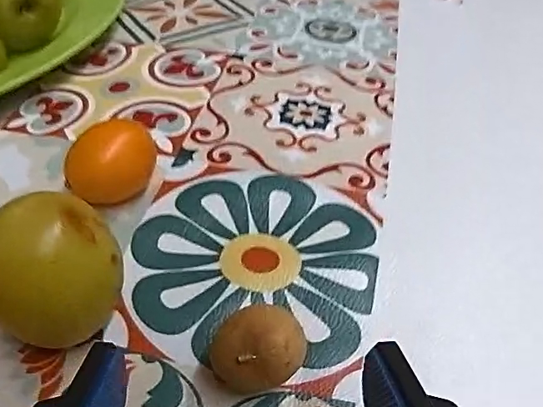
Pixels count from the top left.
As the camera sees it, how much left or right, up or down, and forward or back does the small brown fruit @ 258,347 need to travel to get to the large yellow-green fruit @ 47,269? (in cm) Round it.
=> left by 6cm / up by 2cm / back by 0cm
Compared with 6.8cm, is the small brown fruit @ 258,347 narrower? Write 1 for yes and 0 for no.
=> 1
